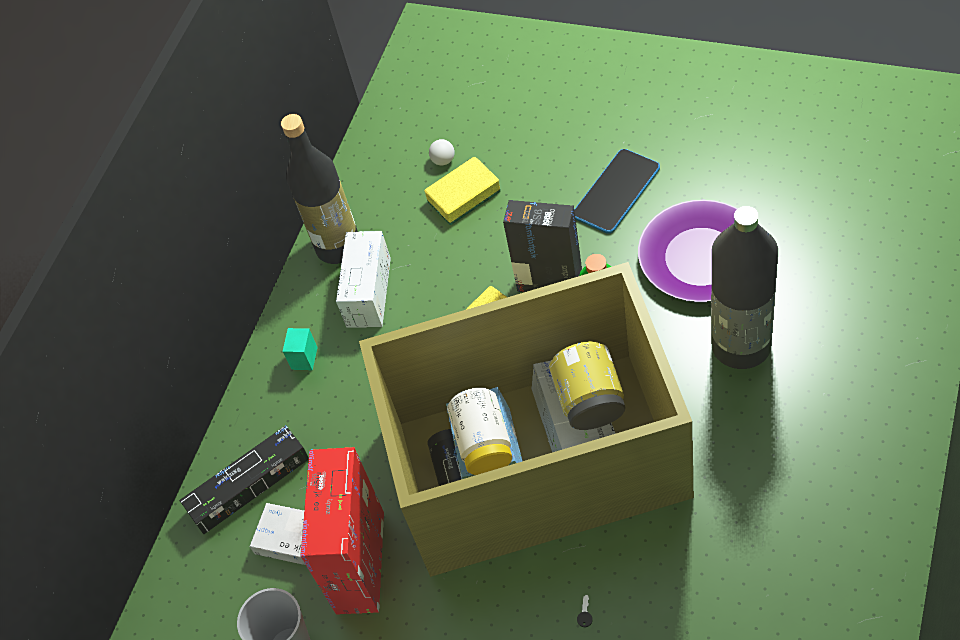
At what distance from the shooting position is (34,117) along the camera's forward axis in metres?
3.671

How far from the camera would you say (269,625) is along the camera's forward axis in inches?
72.79

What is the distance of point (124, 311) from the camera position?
2114 mm

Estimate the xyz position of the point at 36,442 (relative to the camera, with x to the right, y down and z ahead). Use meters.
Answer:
(-0.631, 0.174, 1.954)

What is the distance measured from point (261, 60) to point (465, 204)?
18.94 inches

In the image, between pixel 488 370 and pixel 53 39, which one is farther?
pixel 53 39

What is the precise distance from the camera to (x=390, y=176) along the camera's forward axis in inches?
90.35

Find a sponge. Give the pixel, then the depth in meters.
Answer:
(462,190), 2.216 meters

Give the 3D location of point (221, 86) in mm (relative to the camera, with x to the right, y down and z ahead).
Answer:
(-427, -386, 2272)

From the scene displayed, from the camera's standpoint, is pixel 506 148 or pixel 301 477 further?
pixel 506 148

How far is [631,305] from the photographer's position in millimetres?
1854

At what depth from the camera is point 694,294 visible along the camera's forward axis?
6.777 ft

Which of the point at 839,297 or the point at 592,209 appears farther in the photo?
the point at 592,209

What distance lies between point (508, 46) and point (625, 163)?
350 millimetres

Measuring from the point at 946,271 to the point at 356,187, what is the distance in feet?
3.101

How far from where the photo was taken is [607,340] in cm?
198.6

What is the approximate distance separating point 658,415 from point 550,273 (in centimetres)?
29.5

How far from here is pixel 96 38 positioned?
3.806m
